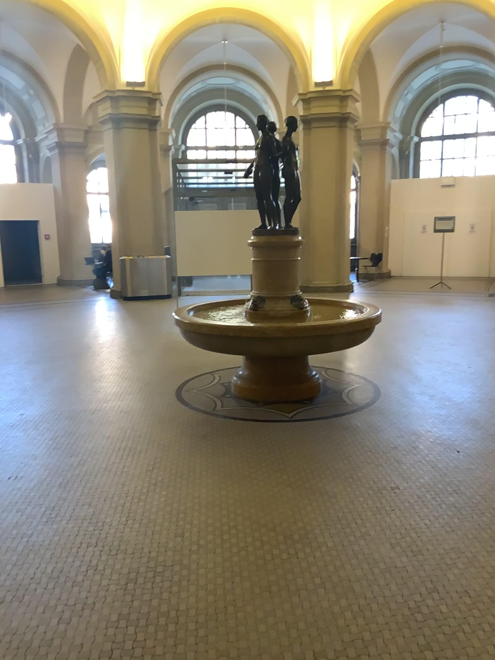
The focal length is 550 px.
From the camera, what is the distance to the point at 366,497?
123 inches

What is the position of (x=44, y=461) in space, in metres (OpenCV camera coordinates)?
(-1.37, 0.94, 3.69)

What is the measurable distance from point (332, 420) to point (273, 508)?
1.52 metres

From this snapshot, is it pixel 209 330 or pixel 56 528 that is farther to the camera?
pixel 209 330

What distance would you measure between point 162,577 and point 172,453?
1392 mm

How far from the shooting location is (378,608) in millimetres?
2227

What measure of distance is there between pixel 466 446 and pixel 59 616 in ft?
9.22

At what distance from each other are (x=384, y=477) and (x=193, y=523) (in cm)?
124

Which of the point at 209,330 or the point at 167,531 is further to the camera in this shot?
the point at 209,330

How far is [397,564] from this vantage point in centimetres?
251

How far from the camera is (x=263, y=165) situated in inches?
194

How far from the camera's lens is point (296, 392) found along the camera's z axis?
4980mm

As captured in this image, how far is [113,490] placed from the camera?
3.28 meters

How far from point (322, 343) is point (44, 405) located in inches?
98.5

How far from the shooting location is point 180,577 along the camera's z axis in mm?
2443

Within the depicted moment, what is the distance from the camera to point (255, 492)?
127 inches

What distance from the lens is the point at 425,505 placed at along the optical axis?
3.03 meters

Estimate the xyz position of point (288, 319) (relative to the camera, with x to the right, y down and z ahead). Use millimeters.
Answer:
(358, -26, 4629)

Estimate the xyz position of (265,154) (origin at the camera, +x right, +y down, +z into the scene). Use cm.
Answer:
(17, -151, 492)

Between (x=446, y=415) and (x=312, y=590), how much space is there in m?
2.49
